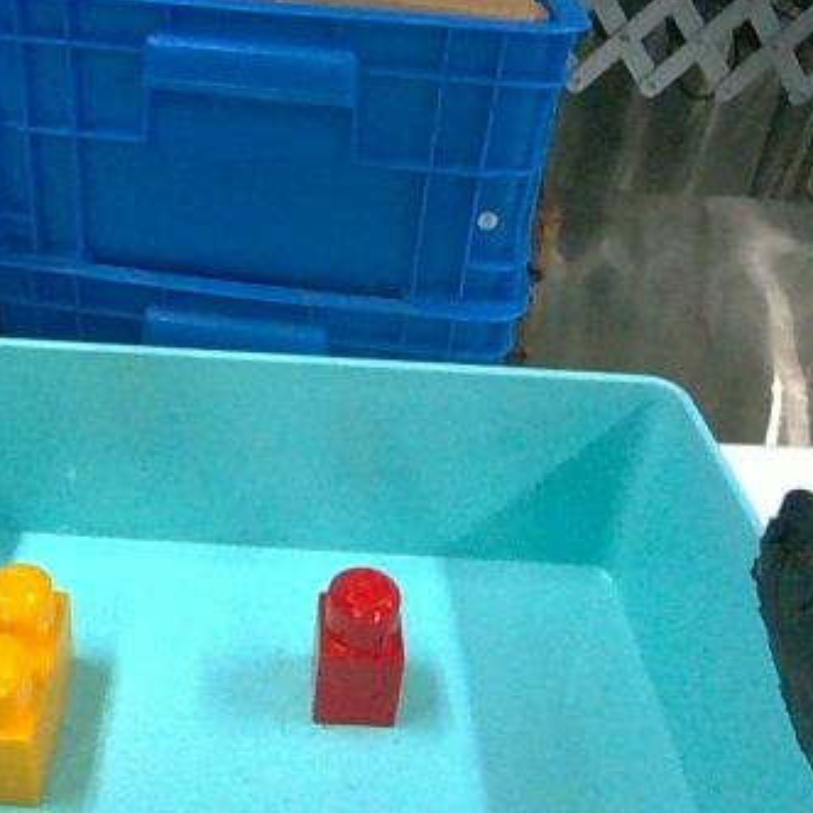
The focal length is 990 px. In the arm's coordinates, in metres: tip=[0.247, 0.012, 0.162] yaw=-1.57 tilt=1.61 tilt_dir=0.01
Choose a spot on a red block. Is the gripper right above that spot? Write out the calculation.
Red block: at (356, 650)
Spot straight below the gripper: below the picture
Error right in the picture ≈ 0.027 m
Error up in the picture ≈ 0.170 m
Picture right, in the arm's axes = (cos(yaw), sin(yaw)) = (cos(-1.57), sin(-1.57)) = (0.001, -1.000)
Picture up, in the arm's axes = (-sin(yaw), cos(yaw)) = (1.000, 0.001)
Move = error right × picture right + error up × picture up = 0.027 × (0.001, -1.000) + 0.170 × (1.000, 0.001) = (0.170, -0.027) m
Goal = tip + move = (0.247, 0.012) + (0.170, -0.027) = (0.417, -0.015) m
Length of the move = √(0.170² + (-0.027)²) = 0.172 m
Lined up (within 0.02 m)? 0.172 ≥ 0.02, so no
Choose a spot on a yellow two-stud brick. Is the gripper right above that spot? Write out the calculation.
Yellow two-stud brick: at (3, 681)
Spot straight below the gripper: below the picture
Error right in the picture ≈ -0.087 m
Error up in the picture ≈ 0.133 m
Picture right, in the arm's axes = (cos(yaw), sin(yaw)) = (cos(-1.57), sin(-1.57)) = (0.001, -1.000)
Picture up, in the arm's axes = (-sin(yaw), cos(yaw)) = (1.000, 0.001)
Move = error right × picture right + error up × picture up = -0.087 × (0.001, -1.000) + 0.133 × (1.000, 0.001) = (0.133, 0.087) m
Goal = tip + move = (0.247, 0.012) + (0.133, 0.087) = (0.380, 0.099) m
Length of the move = √(0.133² + 0.087²) = 0.159 m
Lined up (within 0.02 m)? 0.159 ≥ 0.02, so no
